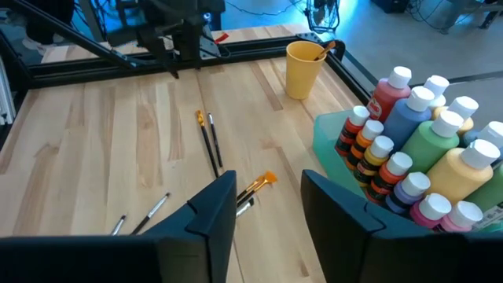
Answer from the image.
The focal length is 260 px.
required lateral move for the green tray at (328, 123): Right.
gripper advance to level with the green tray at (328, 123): 34.1 cm.
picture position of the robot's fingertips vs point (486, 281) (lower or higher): Higher.
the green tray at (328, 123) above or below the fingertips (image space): Above.
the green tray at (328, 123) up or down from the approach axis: Down.
